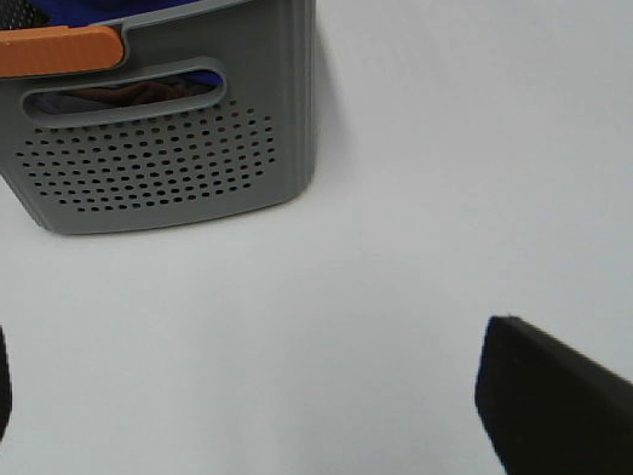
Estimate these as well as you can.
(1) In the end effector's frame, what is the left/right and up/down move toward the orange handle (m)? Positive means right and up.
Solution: -0.093, 0.038
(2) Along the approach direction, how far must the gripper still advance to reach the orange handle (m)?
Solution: 0.220
